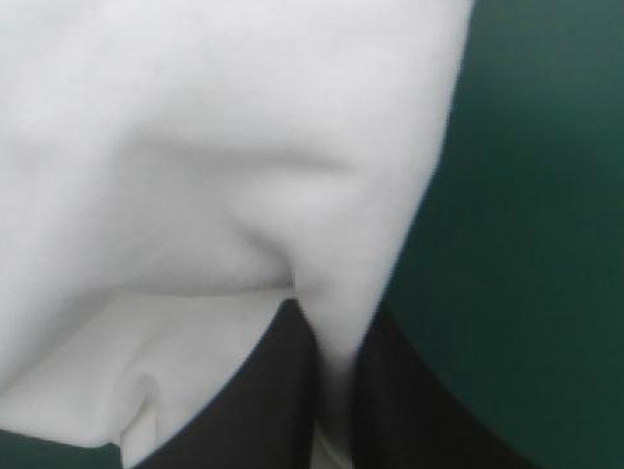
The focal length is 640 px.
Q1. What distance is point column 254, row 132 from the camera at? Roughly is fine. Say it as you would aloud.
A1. Four inches

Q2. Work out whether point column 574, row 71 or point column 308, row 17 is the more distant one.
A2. Point column 574, row 71

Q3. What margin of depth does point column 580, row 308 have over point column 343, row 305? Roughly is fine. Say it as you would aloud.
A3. Two inches

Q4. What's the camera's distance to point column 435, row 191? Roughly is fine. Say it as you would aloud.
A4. Six inches

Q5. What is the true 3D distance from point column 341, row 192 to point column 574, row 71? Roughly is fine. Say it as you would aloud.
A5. Three inches

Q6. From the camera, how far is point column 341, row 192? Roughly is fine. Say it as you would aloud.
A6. Four inches

